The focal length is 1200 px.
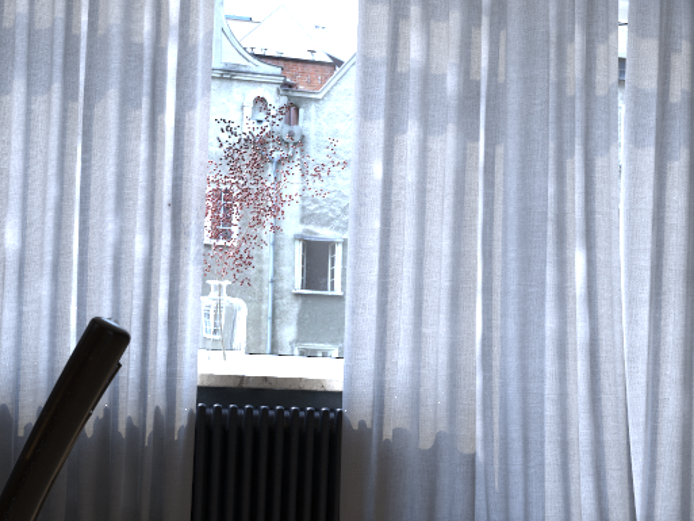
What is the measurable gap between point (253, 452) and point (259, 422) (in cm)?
13

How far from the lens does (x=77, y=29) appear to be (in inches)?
138

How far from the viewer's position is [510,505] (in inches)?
143

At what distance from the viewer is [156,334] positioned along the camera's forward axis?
3.45 meters

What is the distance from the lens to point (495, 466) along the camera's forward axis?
11.8ft

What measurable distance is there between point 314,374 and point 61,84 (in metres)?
1.19

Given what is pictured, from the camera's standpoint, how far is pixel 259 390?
12.2ft

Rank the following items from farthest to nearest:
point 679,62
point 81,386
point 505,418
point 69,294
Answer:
1. point 679,62
2. point 505,418
3. point 69,294
4. point 81,386

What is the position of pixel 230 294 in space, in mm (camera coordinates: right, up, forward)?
(-377, -112, 3939)

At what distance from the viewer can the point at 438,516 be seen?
360cm

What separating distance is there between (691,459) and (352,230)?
1312 millimetres

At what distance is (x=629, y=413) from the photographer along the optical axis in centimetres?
377

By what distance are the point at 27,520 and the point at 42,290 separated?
8.97ft

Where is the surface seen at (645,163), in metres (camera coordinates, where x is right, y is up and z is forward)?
(0.96, 0.31, 3.87)

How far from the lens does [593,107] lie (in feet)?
12.5

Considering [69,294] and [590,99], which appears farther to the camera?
[590,99]

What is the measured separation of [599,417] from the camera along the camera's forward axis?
12.0 ft

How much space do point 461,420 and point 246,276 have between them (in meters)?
0.87

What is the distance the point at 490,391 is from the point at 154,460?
3.35 ft

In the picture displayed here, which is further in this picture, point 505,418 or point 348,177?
point 348,177

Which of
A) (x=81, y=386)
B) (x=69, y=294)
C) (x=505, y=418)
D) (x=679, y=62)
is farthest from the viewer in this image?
(x=679, y=62)

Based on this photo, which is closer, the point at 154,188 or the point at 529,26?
the point at 154,188

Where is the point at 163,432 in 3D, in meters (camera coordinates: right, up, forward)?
(-0.53, -0.50, 3.48)
